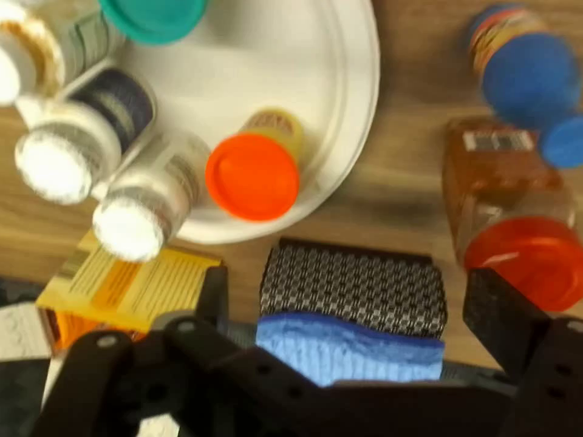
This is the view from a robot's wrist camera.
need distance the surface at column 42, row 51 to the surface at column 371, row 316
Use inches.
Roughly 8.8 inches.
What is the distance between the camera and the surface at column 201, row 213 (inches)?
Roughly 12.1 inches.
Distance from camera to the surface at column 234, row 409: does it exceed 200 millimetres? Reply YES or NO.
NO.
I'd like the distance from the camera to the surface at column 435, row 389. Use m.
Roughly 0.097 metres.
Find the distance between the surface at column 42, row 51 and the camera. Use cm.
Roughly 18.6 centimetres.
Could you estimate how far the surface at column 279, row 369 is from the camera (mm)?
Roughly 91 millimetres.
